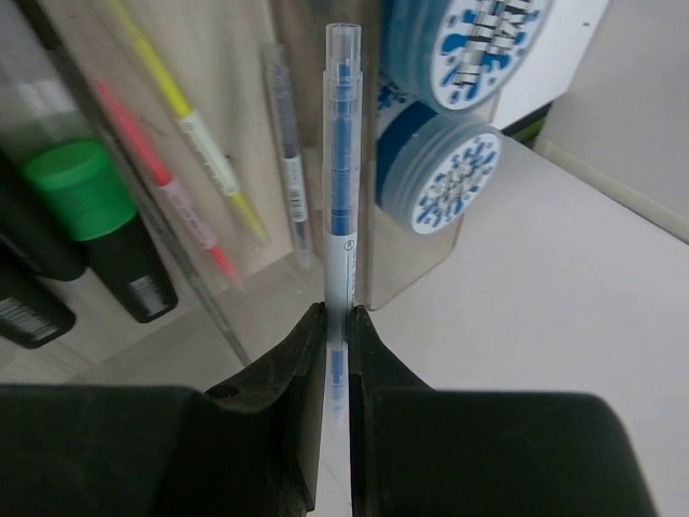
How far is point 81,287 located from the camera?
0.618 ft

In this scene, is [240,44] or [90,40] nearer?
[90,40]

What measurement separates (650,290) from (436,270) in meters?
0.174

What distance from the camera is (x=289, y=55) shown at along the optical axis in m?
0.177

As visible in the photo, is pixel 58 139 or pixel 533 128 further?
pixel 533 128

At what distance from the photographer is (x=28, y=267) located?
0.499ft

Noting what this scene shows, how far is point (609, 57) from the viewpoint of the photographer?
1.169 feet

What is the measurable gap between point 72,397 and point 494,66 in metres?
0.164

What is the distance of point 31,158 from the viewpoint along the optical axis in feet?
0.463

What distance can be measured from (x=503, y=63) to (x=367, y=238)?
95 millimetres

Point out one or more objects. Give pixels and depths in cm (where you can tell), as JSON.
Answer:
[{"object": "yellow stick", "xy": [205, 140], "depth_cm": 17.9}, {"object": "pink stick", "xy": [167, 184], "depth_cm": 17.3}, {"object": "blue core", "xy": [342, 163], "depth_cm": 11.2}, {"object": "clear organiser tray", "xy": [431, 259]}, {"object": "green-capped highlighter", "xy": [81, 189], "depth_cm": 14.1}]

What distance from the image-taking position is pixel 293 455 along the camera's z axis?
2.68 inches

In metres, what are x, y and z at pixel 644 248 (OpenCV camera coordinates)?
(0.254, -0.006, 0.366)

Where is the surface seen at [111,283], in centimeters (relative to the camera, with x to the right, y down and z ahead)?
(-10.5, 1.2, 18.2)

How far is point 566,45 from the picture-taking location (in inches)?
13.35

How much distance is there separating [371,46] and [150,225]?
0.127 m

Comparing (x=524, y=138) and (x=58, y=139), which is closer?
(x=58, y=139)

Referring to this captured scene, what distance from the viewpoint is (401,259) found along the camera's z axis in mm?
273
